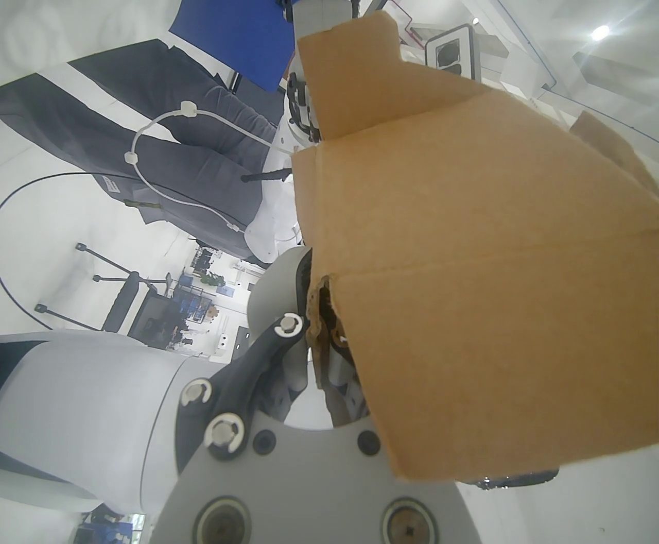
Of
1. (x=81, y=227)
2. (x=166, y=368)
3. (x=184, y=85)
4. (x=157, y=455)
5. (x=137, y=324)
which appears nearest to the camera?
(x=157, y=455)

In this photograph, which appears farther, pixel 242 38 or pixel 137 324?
pixel 137 324

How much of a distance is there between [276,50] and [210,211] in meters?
0.423

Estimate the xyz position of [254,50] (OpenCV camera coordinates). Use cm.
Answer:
(-12.4, -41.5, 44.3)

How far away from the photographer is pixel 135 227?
250.7 cm

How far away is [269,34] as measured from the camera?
426 mm

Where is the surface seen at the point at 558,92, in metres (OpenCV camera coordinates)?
(5.278, -3.959, 4.888)

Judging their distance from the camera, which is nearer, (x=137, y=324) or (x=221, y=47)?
(x=221, y=47)

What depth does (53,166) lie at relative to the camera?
3.584 feet

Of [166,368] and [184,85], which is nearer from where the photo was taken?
[166,368]

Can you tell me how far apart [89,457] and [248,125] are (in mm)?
797

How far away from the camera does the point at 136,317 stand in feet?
7.371

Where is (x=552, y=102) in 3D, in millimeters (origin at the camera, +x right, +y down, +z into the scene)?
(4974, -3618, 4805)

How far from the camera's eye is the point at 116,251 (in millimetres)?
2221

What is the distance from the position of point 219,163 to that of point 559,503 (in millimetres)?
3744

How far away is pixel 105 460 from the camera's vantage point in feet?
0.866

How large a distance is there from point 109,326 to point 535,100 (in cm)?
828.7

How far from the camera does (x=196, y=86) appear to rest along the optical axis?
652mm

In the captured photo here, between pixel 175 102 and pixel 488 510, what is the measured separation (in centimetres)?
395.4

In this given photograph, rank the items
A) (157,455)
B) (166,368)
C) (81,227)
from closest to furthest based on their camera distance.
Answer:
1. (157,455)
2. (166,368)
3. (81,227)

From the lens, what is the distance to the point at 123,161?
2.055 ft

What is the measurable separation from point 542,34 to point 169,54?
7386 millimetres

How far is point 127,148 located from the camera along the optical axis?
63.0 cm
